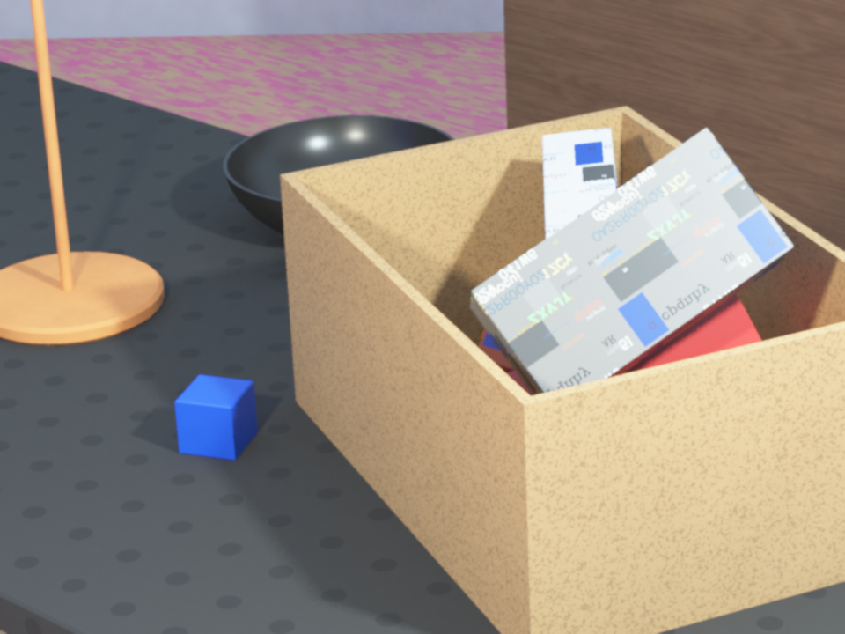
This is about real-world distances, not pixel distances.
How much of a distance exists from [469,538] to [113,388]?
1.294ft

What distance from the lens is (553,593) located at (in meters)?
1.502

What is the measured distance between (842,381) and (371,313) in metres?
0.304

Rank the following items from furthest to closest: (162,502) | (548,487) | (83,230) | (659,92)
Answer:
(659,92) → (83,230) → (162,502) → (548,487)

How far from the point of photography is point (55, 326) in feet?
6.329

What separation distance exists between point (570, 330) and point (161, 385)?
0.418 m

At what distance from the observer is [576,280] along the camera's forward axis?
1555 mm

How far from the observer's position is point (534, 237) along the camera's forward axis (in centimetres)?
185.3

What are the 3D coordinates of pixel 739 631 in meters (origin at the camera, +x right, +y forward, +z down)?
(0.186, 1.541, 0.184)

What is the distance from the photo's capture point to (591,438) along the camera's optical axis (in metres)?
1.470

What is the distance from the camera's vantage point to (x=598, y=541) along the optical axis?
1.501 meters

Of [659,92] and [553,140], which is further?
[659,92]

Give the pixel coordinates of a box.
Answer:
[631,270]

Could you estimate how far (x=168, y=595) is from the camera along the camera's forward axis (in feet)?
5.267

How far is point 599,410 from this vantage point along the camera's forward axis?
4.809 feet

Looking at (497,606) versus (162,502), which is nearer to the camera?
(497,606)

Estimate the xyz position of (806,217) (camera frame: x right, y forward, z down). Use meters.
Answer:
(0.384, 2.635, -0.099)

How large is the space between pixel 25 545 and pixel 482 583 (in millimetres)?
306
